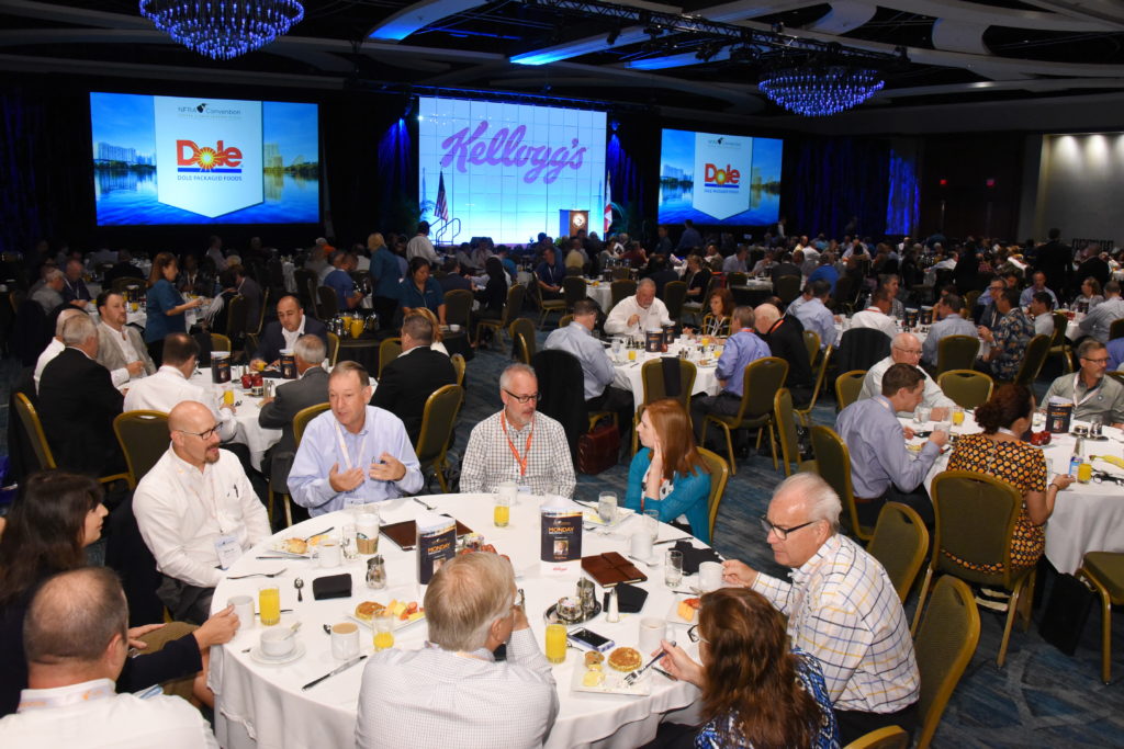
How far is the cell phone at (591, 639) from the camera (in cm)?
274.0
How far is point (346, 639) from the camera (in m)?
2.609
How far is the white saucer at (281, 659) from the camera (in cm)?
260.2
